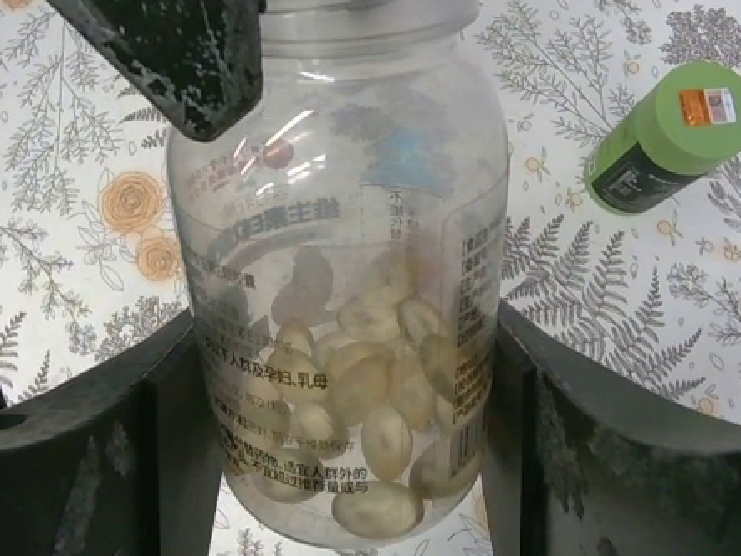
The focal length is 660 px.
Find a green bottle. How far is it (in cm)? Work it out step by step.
Location: (700, 116)
Opposite edges: (636, 104), (702, 175)
Apparent span = sqrt((702 - 636)^2 + (175 - 104)^2) = 97 px
True span ≈ 4.7 cm
Depth = focal length * true span / apparent span = 660 * 4.7 / 97 = 32.0 cm
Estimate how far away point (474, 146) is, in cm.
9.4
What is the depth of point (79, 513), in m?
0.07
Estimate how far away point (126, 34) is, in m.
0.07
